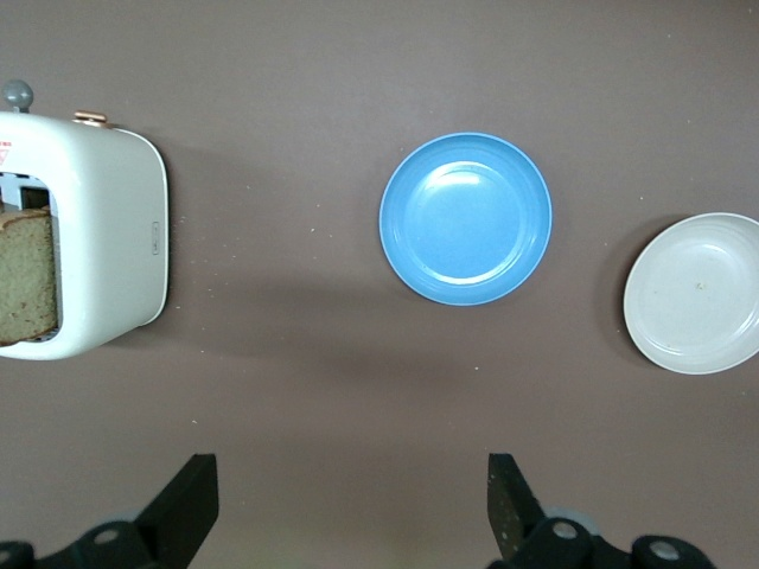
Horizontal direction for moving the toaster to the blue plate at (x=465, y=212)? (left/right)
Answer:
right
Taking the blue plate at (x=465, y=212) as the fixed target, in which direction, right or left, must the bread slice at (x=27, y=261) travel within the frame?
Answer:
right
Does 5.9 inches of forward motion overshoot the bread slice, in terms of where the gripper's fingertips end up? Reply YES or NO.
Answer:
NO
To bring the bread slice over to the toaster, does the robot need to move it down or up in the image?
Answer:
up
